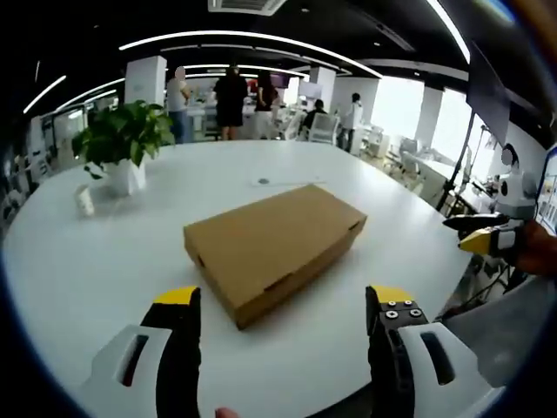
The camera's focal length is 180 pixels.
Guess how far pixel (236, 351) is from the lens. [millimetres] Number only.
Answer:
186
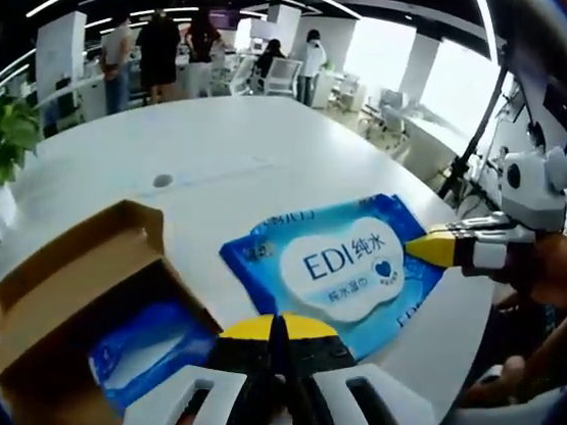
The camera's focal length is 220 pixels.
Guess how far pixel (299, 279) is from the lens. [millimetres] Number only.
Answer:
128
